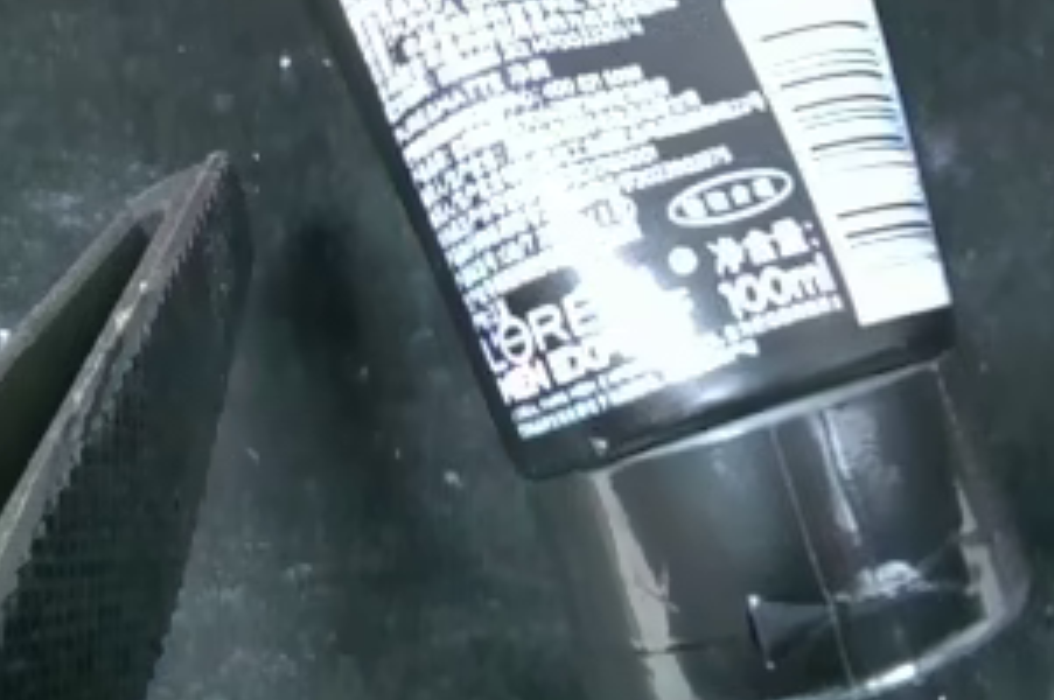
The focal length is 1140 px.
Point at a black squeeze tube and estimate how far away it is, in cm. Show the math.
Position in the image: (597, 47)
Edge pixels: (403, 206), (895, 82)
Size in the image = sqrt((895 - 403)**2 + (206 - 82)**2) = 507 px
Actual size ~ 5.4 cm
Distance from the camera = focal length * actual size / size in the image = 1140 * 5.4 / 507 = 12.1 cm
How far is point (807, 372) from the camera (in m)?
0.103
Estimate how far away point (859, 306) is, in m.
0.106
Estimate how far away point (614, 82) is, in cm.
11.2
